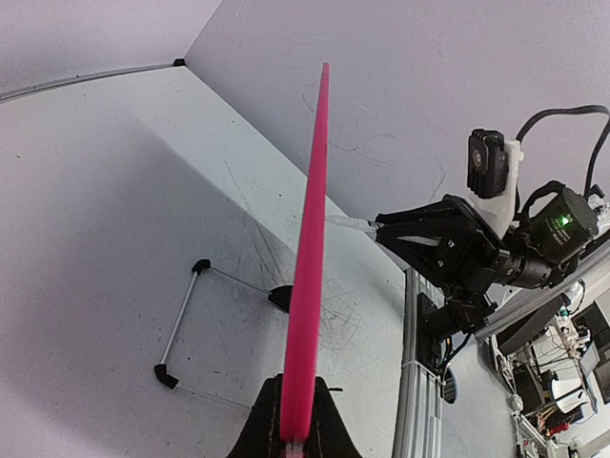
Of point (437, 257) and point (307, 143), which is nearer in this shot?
point (437, 257)

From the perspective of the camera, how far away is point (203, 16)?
1.993 ft

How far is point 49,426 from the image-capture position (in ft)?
0.533

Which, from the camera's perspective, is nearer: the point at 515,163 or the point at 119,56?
the point at 515,163

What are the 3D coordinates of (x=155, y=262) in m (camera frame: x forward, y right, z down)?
(0.329, -0.153, 0.043)

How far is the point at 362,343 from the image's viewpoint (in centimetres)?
47.2

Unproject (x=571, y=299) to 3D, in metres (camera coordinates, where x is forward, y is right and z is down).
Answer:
(1.557, 1.800, 0.499)

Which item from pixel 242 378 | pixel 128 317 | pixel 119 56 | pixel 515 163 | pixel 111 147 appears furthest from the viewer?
pixel 119 56

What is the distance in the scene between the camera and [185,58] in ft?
2.274

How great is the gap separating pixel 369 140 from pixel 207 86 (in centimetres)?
37.4

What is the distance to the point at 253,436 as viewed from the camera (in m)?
0.061

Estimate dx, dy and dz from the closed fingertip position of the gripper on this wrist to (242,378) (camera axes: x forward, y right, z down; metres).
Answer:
(0.218, -0.057, 0.111)

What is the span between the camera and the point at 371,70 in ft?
1.951

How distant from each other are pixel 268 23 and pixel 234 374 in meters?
0.659

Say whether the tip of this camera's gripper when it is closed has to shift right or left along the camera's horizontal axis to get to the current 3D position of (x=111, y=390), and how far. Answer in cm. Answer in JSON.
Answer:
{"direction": "left", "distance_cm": 15.6}

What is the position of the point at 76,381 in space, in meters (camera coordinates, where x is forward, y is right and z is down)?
(0.201, -0.180, 0.129)

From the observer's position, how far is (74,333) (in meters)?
0.224

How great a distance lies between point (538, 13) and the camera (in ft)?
1.398

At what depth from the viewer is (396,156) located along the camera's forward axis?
655 mm

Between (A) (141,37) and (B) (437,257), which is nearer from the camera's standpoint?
(B) (437,257)

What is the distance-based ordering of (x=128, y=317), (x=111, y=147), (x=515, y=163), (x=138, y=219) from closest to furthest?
(x=515, y=163)
(x=128, y=317)
(x=138, y=219)
(x=111, y=147)

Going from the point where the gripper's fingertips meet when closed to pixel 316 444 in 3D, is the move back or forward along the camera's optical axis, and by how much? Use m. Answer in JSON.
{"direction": "back", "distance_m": 0.033}

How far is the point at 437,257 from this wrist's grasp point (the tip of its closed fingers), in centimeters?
22.1

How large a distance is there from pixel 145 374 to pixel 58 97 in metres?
0.391

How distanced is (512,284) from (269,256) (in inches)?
12.48

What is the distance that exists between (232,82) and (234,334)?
56.9 centimetres

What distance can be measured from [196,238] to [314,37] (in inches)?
18.86
